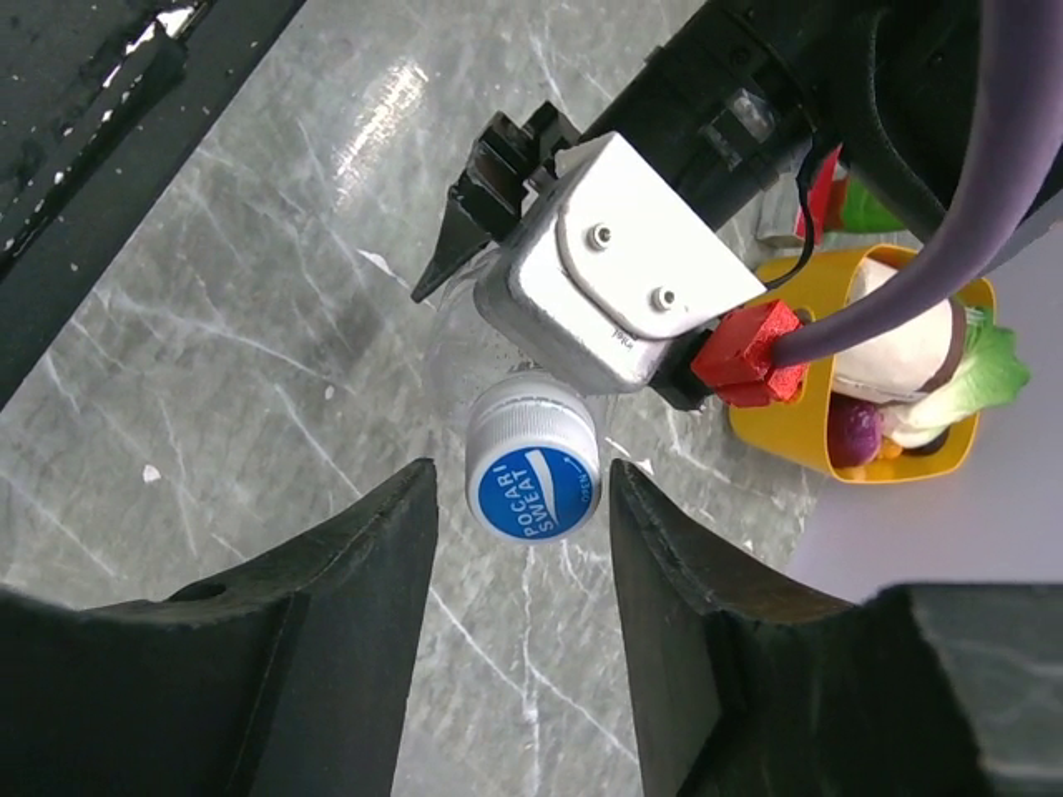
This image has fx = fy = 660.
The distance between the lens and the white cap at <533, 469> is 14 cm.
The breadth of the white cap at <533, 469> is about 3 cm.
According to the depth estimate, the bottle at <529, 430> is 14 cm from the camera.
